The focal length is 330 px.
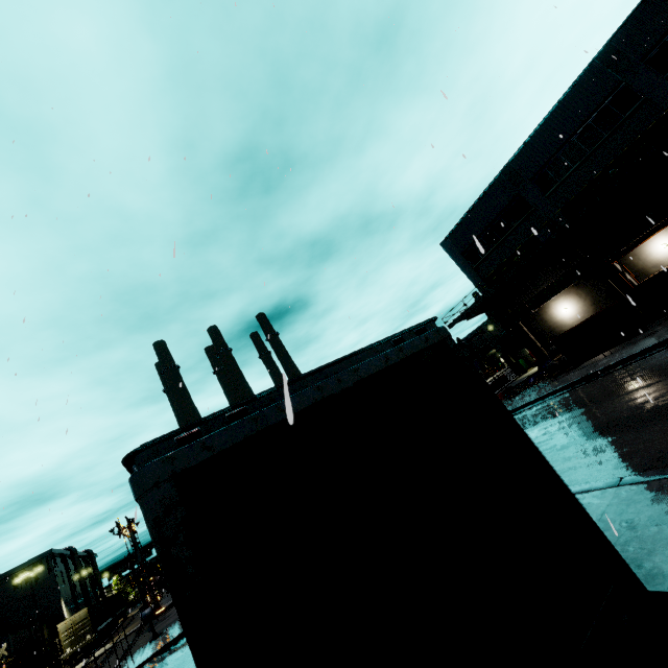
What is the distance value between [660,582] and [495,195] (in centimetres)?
3000

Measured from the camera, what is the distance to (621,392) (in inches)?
462

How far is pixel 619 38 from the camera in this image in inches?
790

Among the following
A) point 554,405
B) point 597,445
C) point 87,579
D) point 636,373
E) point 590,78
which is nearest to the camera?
point 597,445

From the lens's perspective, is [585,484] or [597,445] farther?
[597,445]

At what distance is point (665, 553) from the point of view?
4094 mm

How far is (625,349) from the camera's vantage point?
1672 cm

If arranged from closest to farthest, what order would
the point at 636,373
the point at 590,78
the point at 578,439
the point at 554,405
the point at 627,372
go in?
the point at 578,439 → the point at 636,373 → the point at 627,372 → the point at 554,405 → the point at 590,78

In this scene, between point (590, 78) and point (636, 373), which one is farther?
point (590, 78)

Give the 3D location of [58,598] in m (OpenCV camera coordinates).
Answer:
(-43.95, 42.28, 53.38)

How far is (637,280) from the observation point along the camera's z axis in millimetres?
22531

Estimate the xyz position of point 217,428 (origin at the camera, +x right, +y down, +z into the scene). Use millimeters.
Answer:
(-693, 563, 1989)

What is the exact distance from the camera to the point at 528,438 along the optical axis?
107 inches

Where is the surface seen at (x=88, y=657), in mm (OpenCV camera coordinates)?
(-24930, 32763, 33875)

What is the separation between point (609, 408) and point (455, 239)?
24145 mm

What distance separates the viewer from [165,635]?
1919 cm

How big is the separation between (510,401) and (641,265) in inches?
484

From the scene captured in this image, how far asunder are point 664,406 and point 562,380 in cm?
1147

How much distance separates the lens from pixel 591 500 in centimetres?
612

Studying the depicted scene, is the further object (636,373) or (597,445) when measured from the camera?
(636,373)

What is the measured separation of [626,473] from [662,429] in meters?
1.84

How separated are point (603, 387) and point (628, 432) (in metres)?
6.34

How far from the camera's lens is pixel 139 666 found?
16094 millimetres
